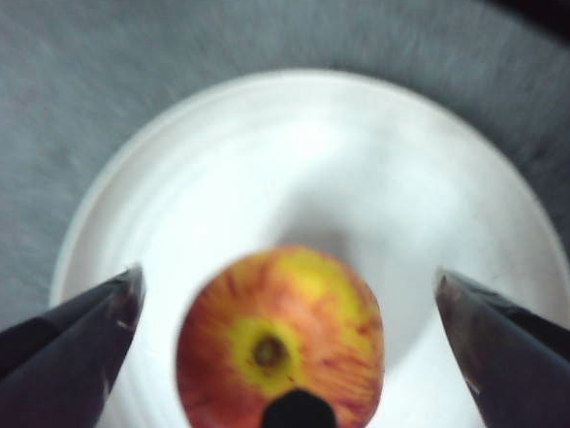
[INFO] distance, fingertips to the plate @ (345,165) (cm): 7.4
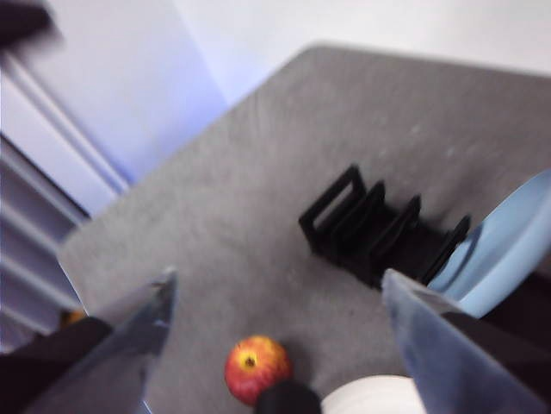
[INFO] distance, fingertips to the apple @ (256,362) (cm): 31.9
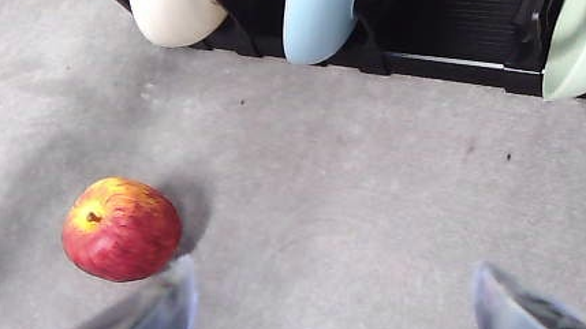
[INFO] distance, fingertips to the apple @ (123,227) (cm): 31.7
